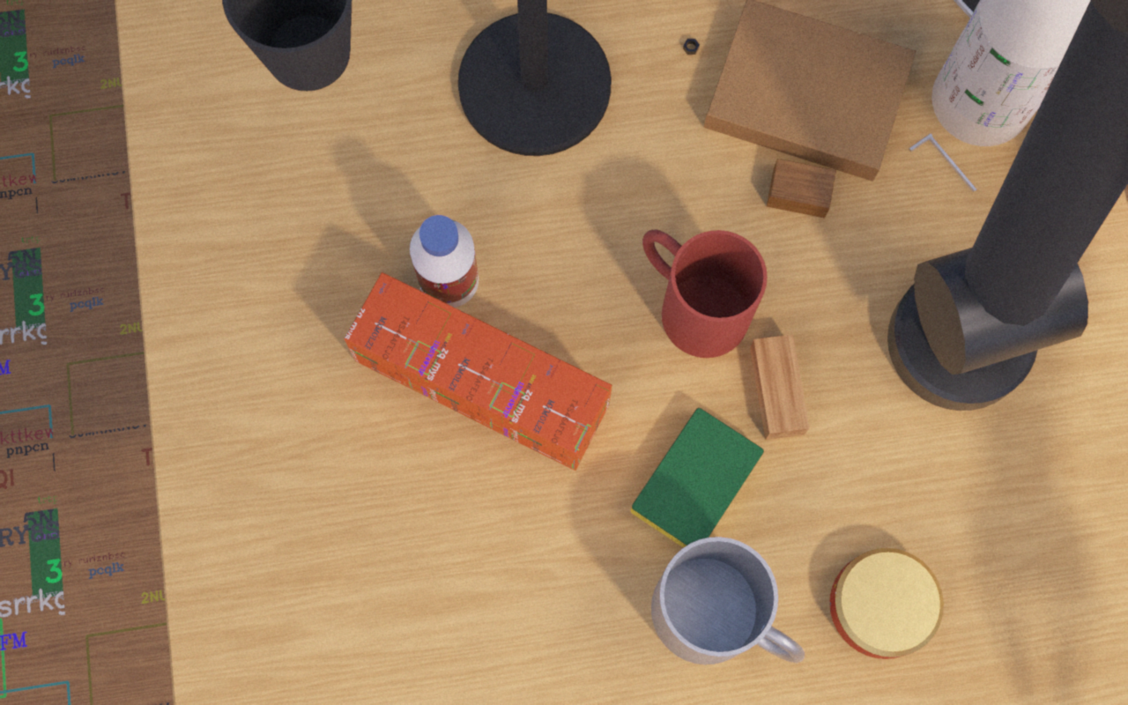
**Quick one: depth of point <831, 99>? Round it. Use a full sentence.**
Point <831, 99> has a depth from the camera of 1.3 m.

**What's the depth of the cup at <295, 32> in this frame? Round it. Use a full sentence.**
The photo places the cup at <295, 32> at a depth of 1.0 m.

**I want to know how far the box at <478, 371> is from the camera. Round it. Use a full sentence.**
Along the camera's viewing axis, the box at <478, 371> is 1.2 m out.

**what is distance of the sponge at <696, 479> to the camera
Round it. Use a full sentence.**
The camera's distance to the sponge at <696, 479> comes out to 1.2 m.

